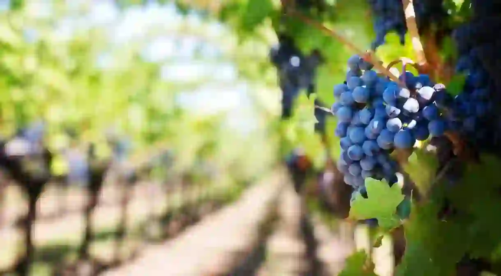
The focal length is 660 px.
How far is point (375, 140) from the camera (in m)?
0.490
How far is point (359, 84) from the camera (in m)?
0.500
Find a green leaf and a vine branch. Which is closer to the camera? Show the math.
Green leaf: pixel (378, 203), depth ≈ 48.3 cm
Vine branch: pixel (345, 42), depth ≈ 57.2 cm
Depths: 48.3 < 57.2
Closer: green leaf
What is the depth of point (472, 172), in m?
0.500
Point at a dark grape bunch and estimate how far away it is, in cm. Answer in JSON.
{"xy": [382, 120], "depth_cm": 48.1}
